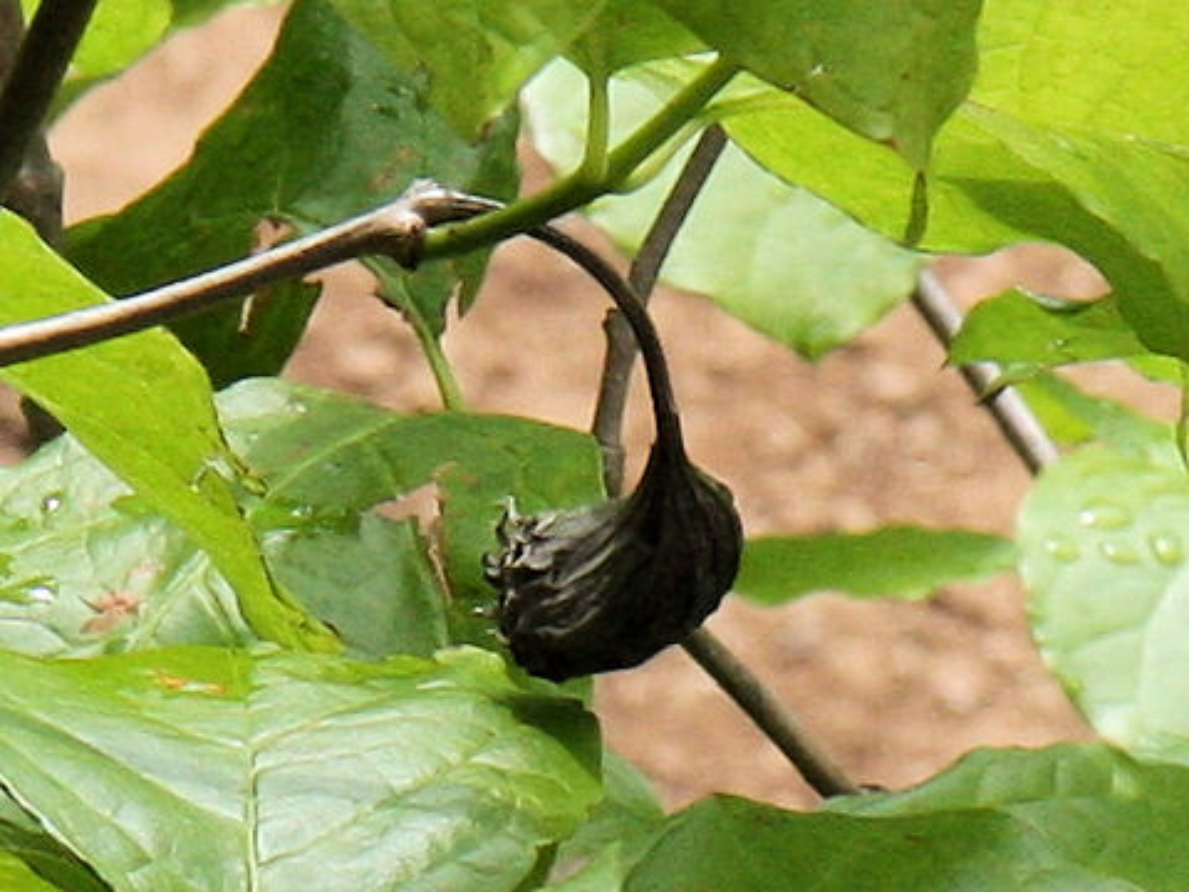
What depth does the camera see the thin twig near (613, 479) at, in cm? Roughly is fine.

56cm.

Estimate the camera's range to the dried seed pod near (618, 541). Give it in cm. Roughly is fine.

48cm.

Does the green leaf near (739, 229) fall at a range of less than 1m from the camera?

Yep.

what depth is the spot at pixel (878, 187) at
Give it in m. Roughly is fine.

0.49m.

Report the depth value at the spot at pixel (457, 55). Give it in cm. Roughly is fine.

41cm.

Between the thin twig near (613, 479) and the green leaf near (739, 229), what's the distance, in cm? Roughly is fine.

9cm.

